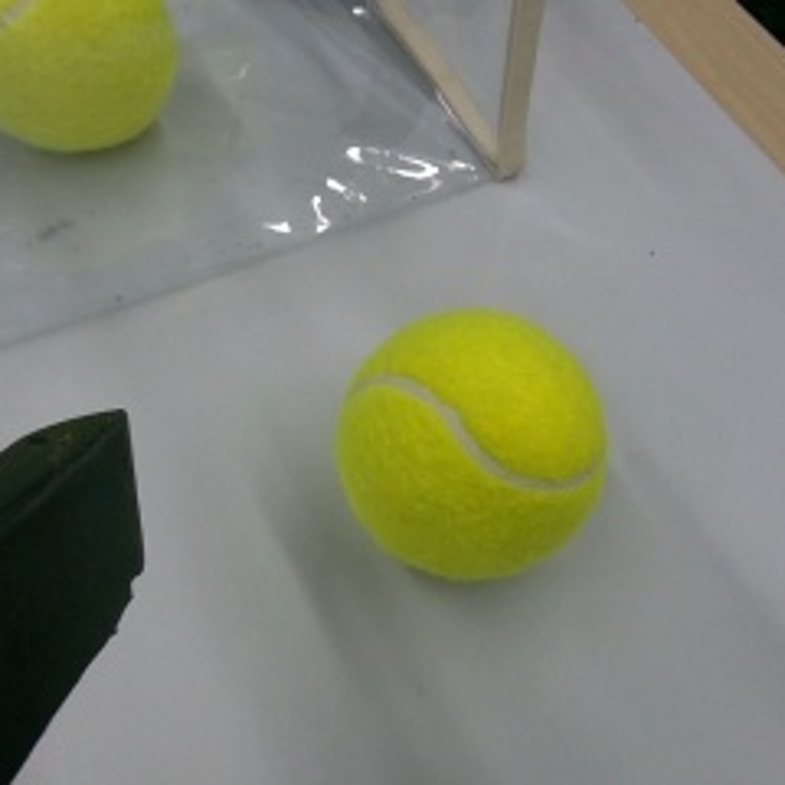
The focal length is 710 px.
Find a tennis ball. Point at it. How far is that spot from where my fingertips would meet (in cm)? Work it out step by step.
Where the fingertips would meet: pixel (477, 433), depth: about 11.2 cm
Tennis ball: pixel (472, 420), depth: about 14.9 cm
Ahead = object depth - fingertip depth = 14.9 - 11.2 = 3.7 cm
Right of the fingertips: about 0.2 cm
Down from the fingertips: about 0.0 cm
Straight-line distance = sqrt(ahead^2 + right^2 + down^2) = sqrt(3.7^2 + 0.2^2 + 0.0^2) = 3.7 cm
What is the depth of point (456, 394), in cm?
15.0
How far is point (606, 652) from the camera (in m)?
0.193
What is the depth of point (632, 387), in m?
0.235
